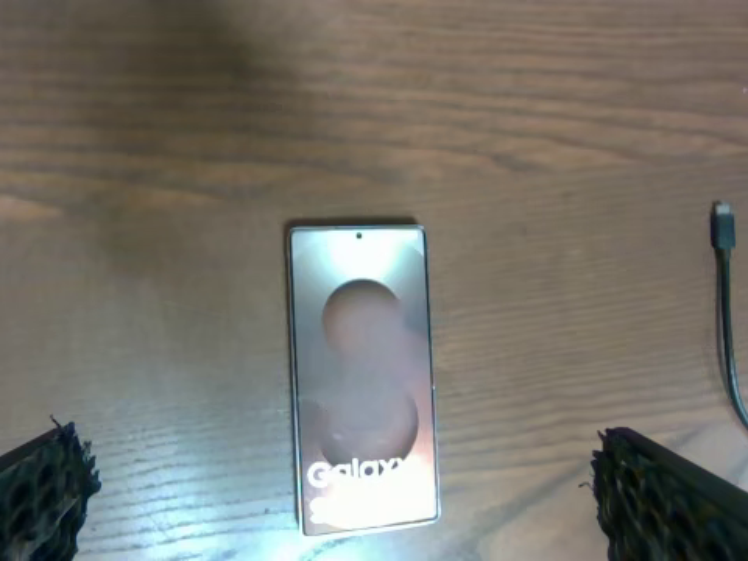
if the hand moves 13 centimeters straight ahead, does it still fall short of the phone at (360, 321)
yes

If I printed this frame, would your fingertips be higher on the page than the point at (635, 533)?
Yes.

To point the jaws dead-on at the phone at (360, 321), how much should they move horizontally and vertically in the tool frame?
The gripper should go 16 millimeters right and 67 millimeters down.

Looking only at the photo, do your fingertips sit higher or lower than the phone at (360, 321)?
The fingertips are lower in the photo.

